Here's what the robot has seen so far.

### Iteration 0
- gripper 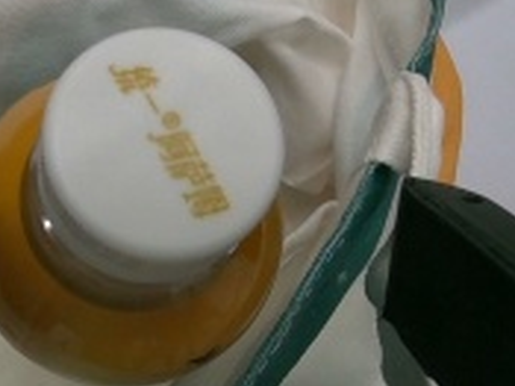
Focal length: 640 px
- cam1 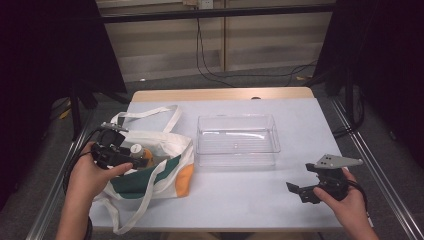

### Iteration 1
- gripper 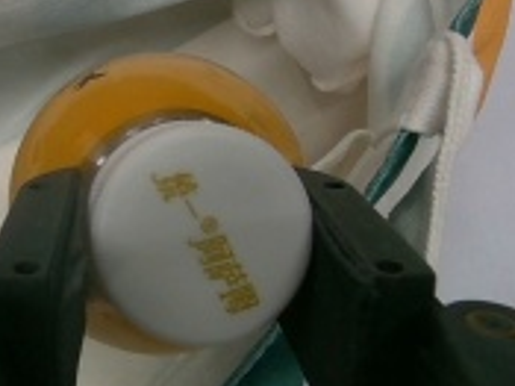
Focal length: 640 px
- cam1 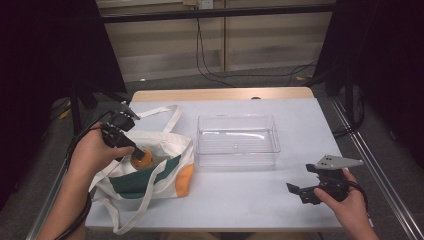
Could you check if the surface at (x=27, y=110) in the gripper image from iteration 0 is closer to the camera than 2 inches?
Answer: No
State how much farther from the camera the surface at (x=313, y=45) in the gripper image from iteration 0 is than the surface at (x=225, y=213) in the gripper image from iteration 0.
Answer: 4.7 inches
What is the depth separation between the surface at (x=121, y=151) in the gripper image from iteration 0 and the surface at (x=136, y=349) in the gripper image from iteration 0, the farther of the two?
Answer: 1.2 inches
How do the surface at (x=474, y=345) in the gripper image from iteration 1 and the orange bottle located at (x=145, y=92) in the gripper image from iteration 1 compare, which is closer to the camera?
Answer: The surface at (x=474, y=345) in the gripper image from iteration 1
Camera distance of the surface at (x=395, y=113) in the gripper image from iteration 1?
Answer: 6.1 inches
